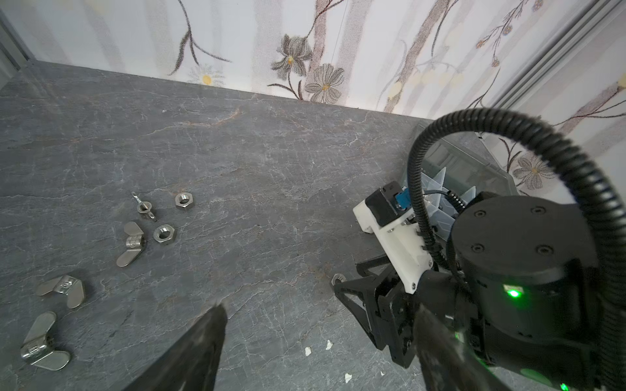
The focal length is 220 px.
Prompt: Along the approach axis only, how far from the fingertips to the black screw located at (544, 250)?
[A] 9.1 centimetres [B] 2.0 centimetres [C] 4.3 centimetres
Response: B

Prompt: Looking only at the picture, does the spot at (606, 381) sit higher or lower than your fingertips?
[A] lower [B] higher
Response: A

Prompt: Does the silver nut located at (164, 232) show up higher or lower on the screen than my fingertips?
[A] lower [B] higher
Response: B

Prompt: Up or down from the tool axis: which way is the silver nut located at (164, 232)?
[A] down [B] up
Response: A

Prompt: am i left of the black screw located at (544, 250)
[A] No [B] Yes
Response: B

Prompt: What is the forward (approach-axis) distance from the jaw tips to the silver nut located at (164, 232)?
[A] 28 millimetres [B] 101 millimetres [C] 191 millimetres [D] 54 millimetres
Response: C

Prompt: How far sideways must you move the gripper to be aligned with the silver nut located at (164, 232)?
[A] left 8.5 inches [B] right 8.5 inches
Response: A

